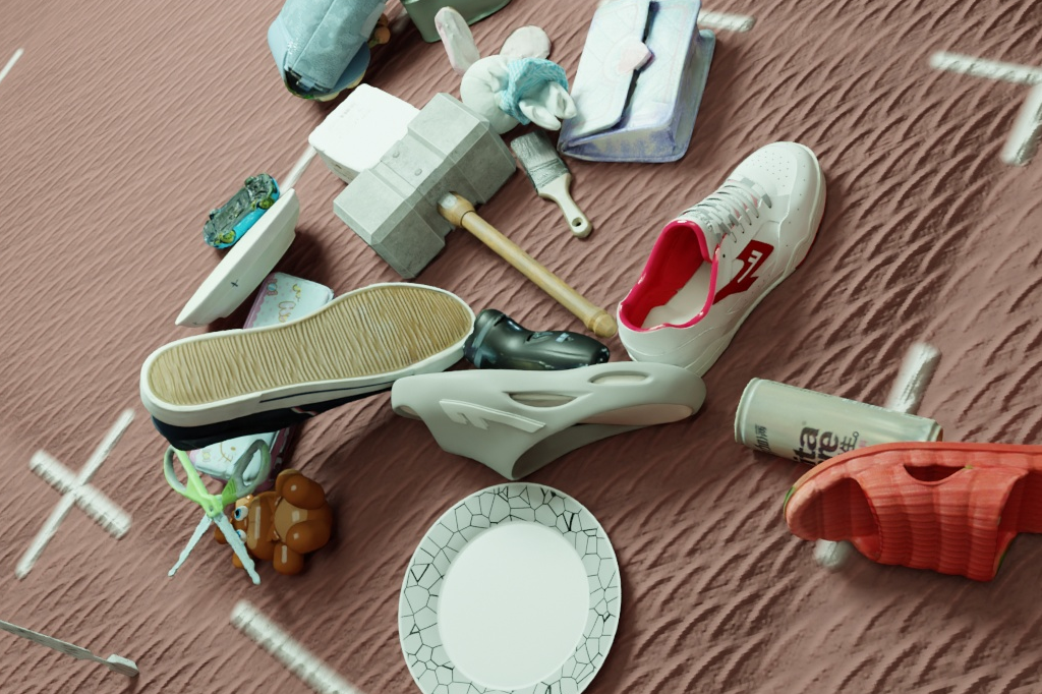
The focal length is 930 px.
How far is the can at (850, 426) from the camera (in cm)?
67.4
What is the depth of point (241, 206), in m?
1.039
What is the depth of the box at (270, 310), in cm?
91.6
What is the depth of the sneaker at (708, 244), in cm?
75.3
